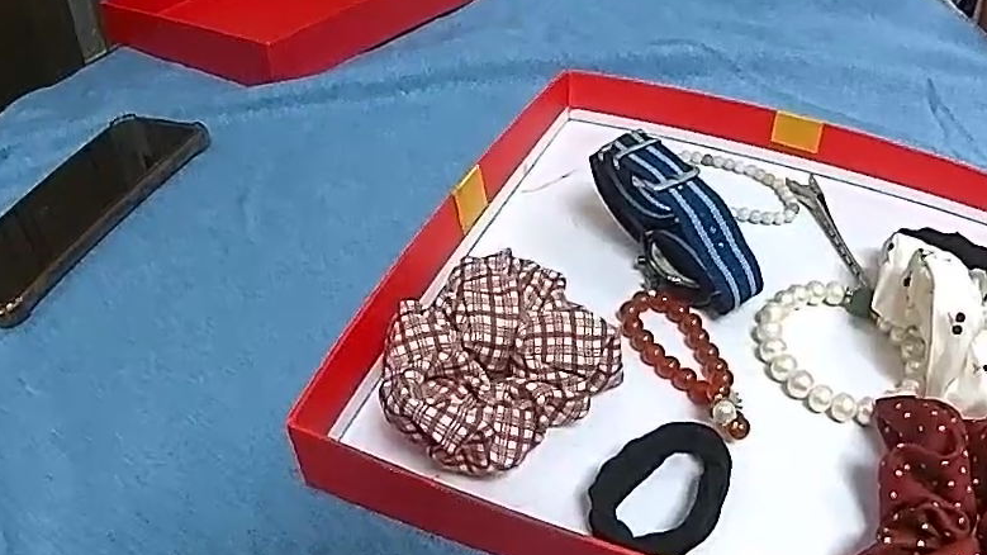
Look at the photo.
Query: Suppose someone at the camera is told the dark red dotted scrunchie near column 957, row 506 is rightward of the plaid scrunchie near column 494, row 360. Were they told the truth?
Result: Yes.
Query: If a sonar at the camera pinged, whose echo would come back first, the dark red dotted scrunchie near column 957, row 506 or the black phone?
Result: The dark red dotted scrunchie.
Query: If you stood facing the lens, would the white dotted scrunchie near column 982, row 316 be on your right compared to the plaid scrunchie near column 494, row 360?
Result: No.
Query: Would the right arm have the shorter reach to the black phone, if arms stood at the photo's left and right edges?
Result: No.
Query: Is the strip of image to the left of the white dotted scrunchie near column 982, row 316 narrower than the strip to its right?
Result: No.
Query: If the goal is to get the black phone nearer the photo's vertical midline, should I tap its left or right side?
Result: Left.
